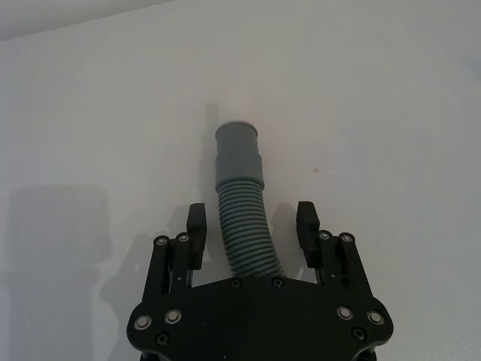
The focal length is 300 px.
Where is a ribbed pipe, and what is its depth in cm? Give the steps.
Position in the image: (242, 218)
Edge pixels: (219, 205), (263, 197)
Apparent size = √((263 − 219)² + (205 − 197)²) = 45 px
True size ≈ 2.5 cm
Depth = focal length × true size / apparent size = 300 × 2.5 / 45 = 16.7 cm
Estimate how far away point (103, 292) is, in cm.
18.2
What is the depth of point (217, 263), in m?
0.185
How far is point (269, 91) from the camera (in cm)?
23.5
